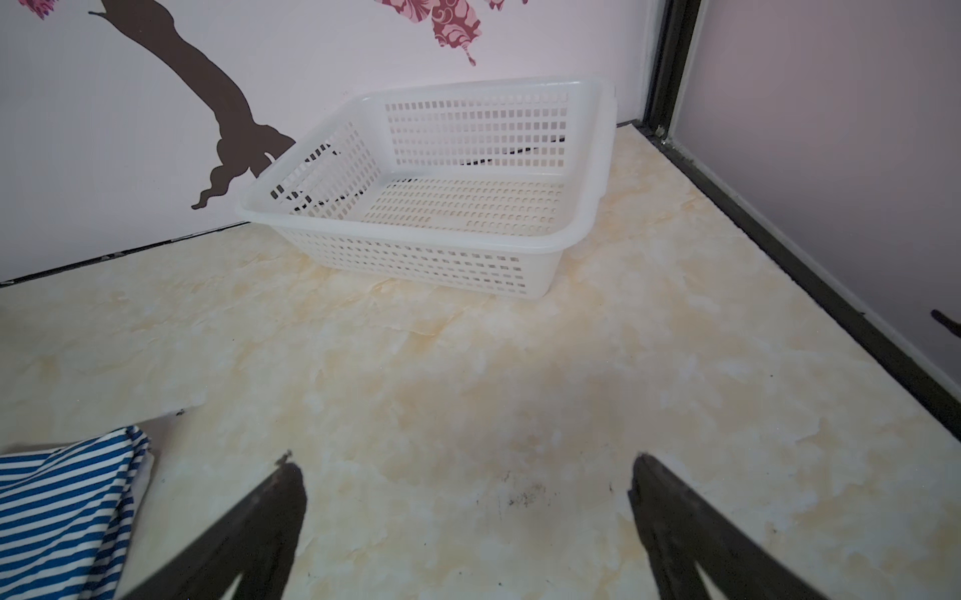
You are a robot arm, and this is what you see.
* **tool-frame planar end effector move to the striped cloth at pixel (68,507):** 12.1in to the left; 6.8in down
* **fingertips to the white perforated basket at pixel (445,184):** 16.6in
* **the striped cloth at pixel (68,507) depth along approach from the jaw tips:** 4.0in
